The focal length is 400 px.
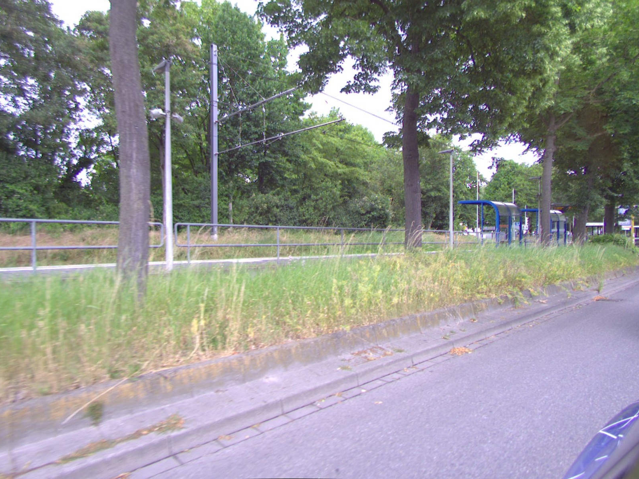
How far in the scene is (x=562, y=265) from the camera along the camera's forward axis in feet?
34.9

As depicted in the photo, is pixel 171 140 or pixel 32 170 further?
pixel 32 170

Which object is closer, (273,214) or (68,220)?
(68,220)

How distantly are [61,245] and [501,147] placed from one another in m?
10.9

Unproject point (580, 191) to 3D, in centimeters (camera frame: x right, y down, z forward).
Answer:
(1304, -236, 2075)

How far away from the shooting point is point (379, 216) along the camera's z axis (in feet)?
107

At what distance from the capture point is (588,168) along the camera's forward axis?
19965mm

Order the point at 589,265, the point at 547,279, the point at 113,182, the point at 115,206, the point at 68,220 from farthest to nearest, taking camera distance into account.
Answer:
the point at 113,182 > the point at 115,206 > the point at 589,265 > the point at 547,279 > the point at 68,220

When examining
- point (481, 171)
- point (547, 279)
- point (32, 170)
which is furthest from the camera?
point (481, 171)

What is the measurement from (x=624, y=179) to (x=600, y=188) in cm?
453

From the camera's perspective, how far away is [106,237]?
702 inches

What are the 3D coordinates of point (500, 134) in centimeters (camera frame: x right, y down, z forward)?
(414, -233, 938)

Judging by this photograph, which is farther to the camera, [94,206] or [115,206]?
[94,206]

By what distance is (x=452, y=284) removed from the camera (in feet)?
22.7

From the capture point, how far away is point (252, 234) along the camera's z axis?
2471 centimetres

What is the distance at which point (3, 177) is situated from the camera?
51.1 ft

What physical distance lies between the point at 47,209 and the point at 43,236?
9.64 feet

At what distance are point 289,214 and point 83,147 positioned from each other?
15061 millimetres

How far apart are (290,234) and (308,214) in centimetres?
300

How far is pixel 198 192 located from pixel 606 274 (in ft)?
64.9

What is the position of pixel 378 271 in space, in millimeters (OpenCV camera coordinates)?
(1025, 543, 7056)

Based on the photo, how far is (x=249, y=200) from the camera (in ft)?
81.5

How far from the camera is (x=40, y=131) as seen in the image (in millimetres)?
15919
